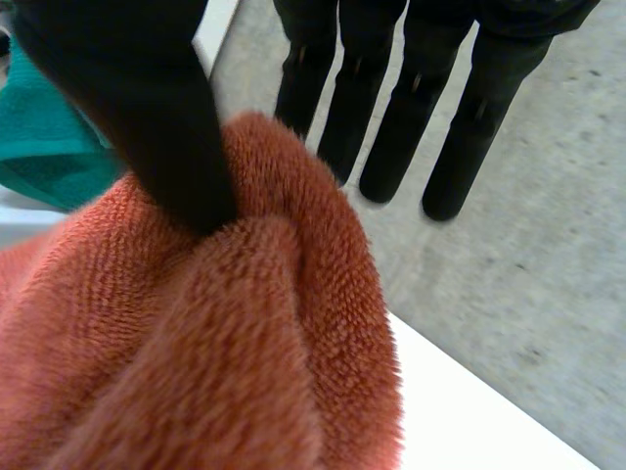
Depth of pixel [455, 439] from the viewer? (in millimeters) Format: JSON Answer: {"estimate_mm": 447}
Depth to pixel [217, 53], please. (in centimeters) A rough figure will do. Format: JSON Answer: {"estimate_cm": 82}
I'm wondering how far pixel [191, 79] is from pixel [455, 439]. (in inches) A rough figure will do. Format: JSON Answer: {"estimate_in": 20}
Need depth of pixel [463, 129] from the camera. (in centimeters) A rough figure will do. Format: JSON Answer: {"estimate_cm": 12}
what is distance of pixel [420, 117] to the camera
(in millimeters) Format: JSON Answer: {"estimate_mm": 131}
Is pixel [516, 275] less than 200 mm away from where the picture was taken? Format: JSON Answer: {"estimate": false}
